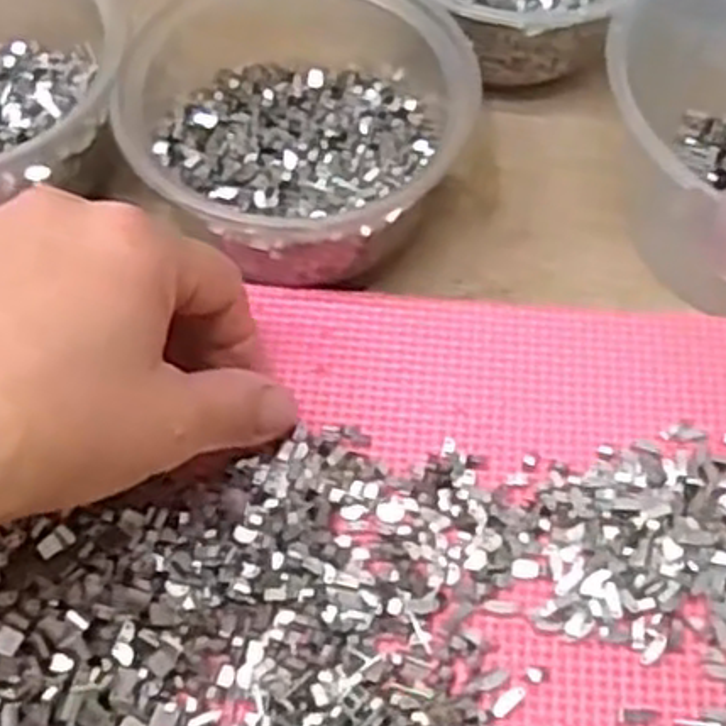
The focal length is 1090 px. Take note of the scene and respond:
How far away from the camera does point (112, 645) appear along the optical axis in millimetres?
288

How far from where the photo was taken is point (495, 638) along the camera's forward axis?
30.0cm

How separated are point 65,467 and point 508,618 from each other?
0.430ft

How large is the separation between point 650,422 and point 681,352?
3.0cm

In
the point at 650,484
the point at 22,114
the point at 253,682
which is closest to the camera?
the point at 253,682

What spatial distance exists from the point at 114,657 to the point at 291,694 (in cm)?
4.8

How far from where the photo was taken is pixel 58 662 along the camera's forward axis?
281 mm

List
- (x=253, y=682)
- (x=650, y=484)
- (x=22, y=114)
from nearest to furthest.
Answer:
(x=253, y=682) < (x=650, y=484) < (x=22, y=114)

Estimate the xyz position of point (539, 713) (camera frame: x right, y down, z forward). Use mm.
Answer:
(47, 94, 290)

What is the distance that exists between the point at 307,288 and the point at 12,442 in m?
0.14

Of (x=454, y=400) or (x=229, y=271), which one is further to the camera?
(x=454, y=400)

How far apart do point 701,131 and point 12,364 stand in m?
0.28

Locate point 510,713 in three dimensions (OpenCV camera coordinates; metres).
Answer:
(0.039, 0.093, 0.289)

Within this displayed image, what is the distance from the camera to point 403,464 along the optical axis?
0.33 m

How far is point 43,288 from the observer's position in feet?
0.82

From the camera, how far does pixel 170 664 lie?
0.29 meters

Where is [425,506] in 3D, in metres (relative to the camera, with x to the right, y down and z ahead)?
(0.018, 0.042, 0.319)

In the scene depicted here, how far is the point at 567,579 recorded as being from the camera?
30.6 cm

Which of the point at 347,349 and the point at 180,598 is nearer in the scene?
the point at 180,598

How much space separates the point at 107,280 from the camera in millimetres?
256

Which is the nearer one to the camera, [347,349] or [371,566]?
[371,566]

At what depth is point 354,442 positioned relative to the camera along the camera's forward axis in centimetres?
33.1

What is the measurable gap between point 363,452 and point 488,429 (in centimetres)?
4.0
